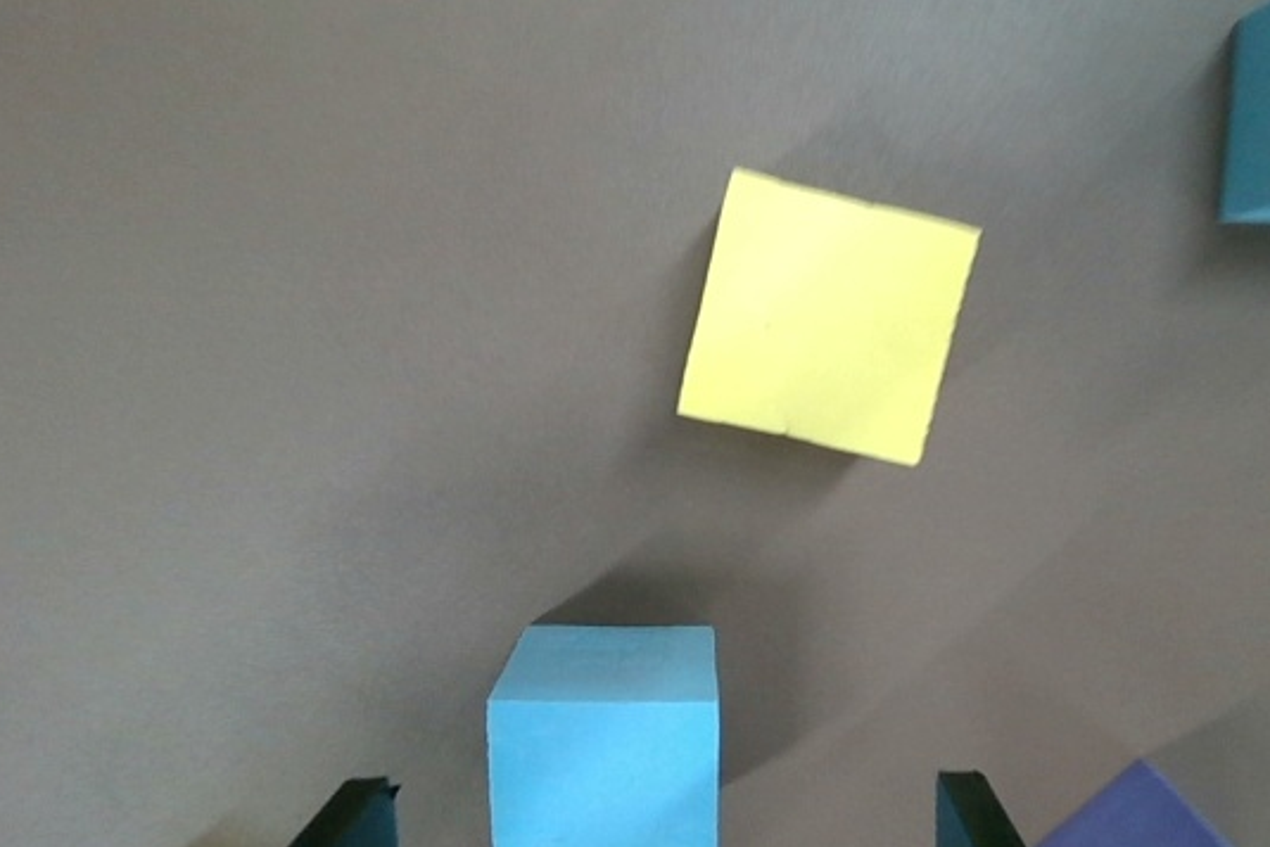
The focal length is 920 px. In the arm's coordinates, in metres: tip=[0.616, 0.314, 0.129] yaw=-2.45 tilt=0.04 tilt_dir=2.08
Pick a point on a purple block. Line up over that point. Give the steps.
Purple block: pixel (1135, 838)
Spot straight below the gripper: (692, 579)
Gap right in the picture ≈ 0.138 m
Gap up in the picture ≈ -0.079 m
Picture right, in the arm's axes = (cos(yaw), sin(yaw)) = (cos(-2.45), sin(-2.45)) = (-0.770, -0.638)
Picture up, in the arm's axes = (-sin(yaw), cos(yaw)) = (0.638, -0.770)
Move = gap right × picture right + gap up × picture up = 0.138 × (-0.770, -0.638) + (-0.079) × (0.638, -0.770) = (-0.157, -0.027) m
New position = tip + move = (0.616, 0.314) + (-0.157, -0.027) = (0.459, 0.287) m
Distance to move = √((-0.157)² + (-0.027)²) = 0.159 m
Lined up to begin with (within 0.02 m)? 0.159 ≥ 0.02, so no
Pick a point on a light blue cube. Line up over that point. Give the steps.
Light blue cube: pixel (604, 712)
Spot straight below the gripper: (692, 579)
Gap right in the picture ≈ -0.021 m
Gap up in the picture ≈ -0.018 m
Picture right, in the arm's axes = (cos(yaw), sin(yaw)) = (cos(-2.45), sin(-2.45)) = (-0.770, -0.638)
Picture up, in the arm's axes = (-sin(yaw), cos(yaw)) = (0.638, -0.770)
Move = gap right × picture right + gap up × picture up = -0.021 × (-0.770, -0.638) + (-0.018) × (0.638, -0.770) = (0.005, 0.027) m
New position = tip + move = (0.616, 0.314) + (0.005, 0.027) = (0.621, 0.341) m
Distance to move = √(0.005² + 0.027²) = 0.027 m
Lined up to begin with (within 0.02 m)? 0.027 ≥ 0.02, so no
